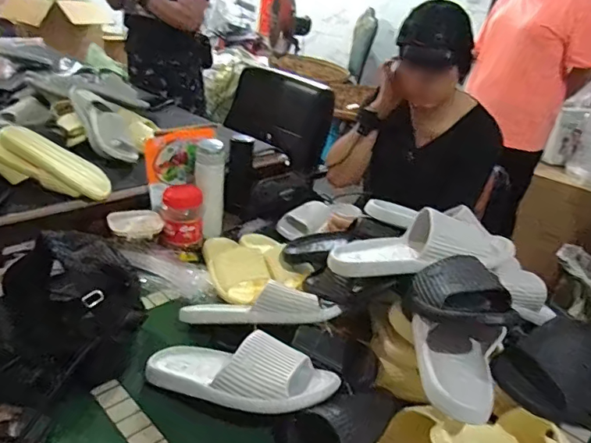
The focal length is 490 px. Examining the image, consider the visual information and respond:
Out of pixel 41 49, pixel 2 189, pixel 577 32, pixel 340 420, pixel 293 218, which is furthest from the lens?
pixel 41 49

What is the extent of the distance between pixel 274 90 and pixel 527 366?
4.582 ft

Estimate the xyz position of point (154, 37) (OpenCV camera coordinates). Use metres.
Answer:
(-0.521, -0.682, 1.807)

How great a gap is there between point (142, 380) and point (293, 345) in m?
0.233

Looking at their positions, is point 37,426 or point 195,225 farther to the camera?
point 195,225

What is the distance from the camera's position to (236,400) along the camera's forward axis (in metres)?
0.644

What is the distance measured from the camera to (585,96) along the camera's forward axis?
202.8 cm

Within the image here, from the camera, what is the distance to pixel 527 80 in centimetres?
166.1

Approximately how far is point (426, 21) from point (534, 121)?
0.859 m

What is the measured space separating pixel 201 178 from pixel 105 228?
232 millimetres

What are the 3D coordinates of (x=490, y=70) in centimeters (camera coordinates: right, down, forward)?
(69.0, -53.4, 172.2)

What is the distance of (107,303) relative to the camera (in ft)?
2.180

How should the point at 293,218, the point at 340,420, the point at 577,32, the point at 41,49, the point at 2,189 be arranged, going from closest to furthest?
the point at 340,420 → the point at 2,189 → the point at 293,218 → the point at 577,32 → the point at 41,49

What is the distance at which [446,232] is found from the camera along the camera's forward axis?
72.7cm

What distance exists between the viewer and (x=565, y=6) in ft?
5.104

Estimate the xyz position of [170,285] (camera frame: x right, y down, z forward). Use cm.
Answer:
(-24.3, 12.4, 94.6)

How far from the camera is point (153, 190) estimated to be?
1.097m

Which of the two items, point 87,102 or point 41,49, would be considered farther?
point 41,49

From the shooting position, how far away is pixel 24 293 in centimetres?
71.3

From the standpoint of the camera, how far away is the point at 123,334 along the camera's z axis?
2.529 ft

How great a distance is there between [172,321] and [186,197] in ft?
0.991

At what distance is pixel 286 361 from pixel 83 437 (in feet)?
0.911

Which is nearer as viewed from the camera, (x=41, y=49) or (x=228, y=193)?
(x=228, y=193)
